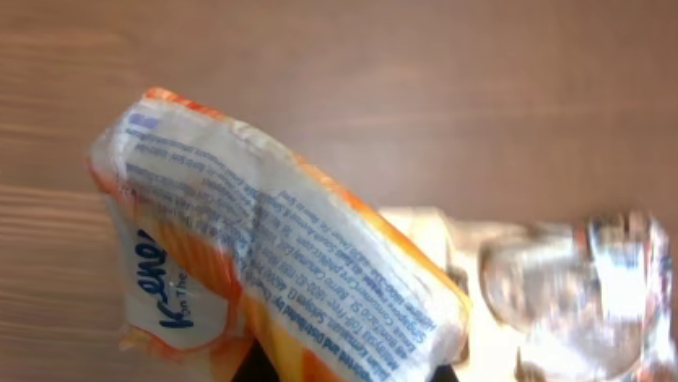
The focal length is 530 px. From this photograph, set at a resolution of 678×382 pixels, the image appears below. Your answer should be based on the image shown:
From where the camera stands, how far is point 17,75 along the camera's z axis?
0.37m

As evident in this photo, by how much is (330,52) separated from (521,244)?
0.21 m

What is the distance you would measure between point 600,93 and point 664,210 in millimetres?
112

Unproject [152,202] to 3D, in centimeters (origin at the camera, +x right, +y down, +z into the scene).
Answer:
(-3.2, 0.2, 8.8)

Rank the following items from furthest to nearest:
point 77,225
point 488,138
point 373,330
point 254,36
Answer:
1. point 488,138
2. point 254,36
3. point 77,225
4. point 373,330

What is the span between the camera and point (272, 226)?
0.08m

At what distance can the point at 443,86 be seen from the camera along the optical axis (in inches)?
16.85

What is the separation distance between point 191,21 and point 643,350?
425mm

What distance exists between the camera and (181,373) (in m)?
0.38

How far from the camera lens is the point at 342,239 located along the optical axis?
0.242 ft

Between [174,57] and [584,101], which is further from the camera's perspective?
[584,101]

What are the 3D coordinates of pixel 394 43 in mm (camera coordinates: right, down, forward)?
(44, -119, 423)

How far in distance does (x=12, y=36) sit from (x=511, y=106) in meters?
0.39

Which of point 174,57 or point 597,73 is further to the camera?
point 597,73

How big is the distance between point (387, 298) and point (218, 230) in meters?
0.03

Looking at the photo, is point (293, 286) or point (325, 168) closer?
point (293, 286)

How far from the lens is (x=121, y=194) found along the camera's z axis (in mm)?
93

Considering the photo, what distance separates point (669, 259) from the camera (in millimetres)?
449

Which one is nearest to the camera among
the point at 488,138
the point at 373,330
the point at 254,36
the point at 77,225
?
the point at 373,330

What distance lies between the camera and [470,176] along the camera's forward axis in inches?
16.81

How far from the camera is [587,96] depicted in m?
0.45

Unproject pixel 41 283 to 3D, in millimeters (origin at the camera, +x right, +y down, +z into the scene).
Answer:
(-212, 66, 368)

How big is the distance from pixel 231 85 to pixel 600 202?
31.5cm
